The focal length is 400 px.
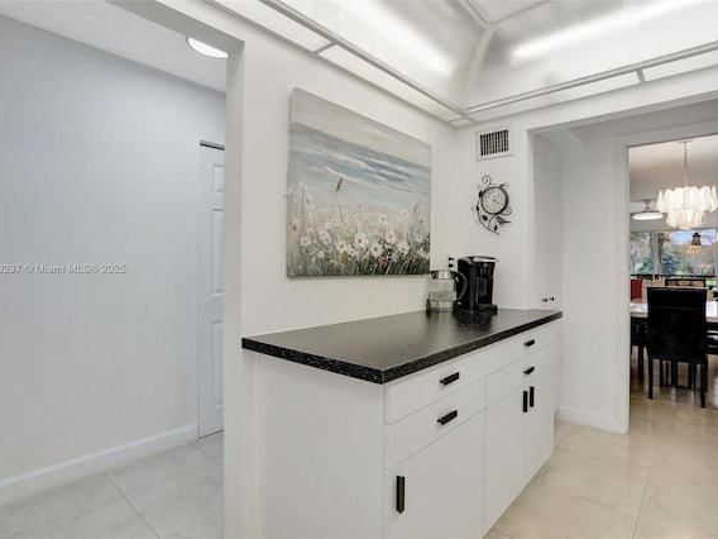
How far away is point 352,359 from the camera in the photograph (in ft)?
4.09

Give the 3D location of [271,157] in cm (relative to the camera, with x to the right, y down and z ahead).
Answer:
(-37, -47, 172)

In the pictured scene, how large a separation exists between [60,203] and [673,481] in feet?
12.3

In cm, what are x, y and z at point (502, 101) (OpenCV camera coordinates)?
(90, -104, 250)

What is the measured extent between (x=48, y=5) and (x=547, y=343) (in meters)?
3.11

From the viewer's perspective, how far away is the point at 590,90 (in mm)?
2300

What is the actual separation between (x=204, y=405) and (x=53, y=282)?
1.23 m

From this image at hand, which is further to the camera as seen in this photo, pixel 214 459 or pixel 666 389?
pixel 666 389

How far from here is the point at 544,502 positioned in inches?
82.1

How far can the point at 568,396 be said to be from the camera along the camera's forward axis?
126 inches

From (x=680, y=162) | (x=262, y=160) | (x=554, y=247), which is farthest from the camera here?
(x=680, y=162)

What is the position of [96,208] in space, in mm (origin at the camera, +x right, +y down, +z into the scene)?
(-1504, -352, 2361)

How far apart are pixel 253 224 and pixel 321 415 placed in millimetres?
792

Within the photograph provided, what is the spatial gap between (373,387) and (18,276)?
2017 mm

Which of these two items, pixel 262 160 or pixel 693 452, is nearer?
pixel 262 160

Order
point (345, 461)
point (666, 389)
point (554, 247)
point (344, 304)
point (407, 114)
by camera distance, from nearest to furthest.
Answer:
point (345, 461) < point (344, 304) < point (407, 114) < point (554, 247) < point (666, 389)

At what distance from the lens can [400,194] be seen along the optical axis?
7.60ft

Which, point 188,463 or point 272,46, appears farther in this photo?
point 188,463

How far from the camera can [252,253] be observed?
165 centimetres

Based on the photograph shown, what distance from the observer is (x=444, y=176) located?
2.78m

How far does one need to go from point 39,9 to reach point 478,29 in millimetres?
2233

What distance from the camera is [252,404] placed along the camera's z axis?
1.64 m

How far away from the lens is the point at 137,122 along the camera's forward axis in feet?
8.25
